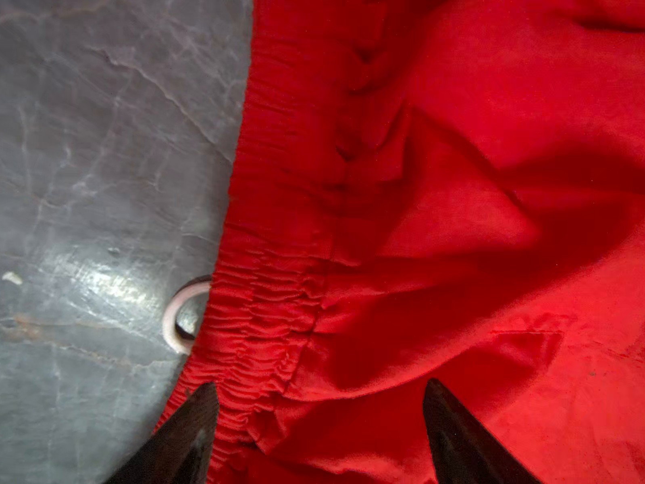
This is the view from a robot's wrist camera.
How far is the spot at (425, 372) to the spot at (414, 76), in inches?

5.0 inches

How far is the spot at (560, 232) to the spot at (413, 40), in inches?

4.5 inches

How far is the spot at (470, 201) to the spot at (119, 259), in inches?

6.0 inches

Need depth of the spot at (560, 232) from the camera. In inches, please.

5.5 inches

depth from camera for the spot at (425, 372)
In inches, please.

5.3 inches

the depth at the spot at (413, 40), in inches?

4.4 inches

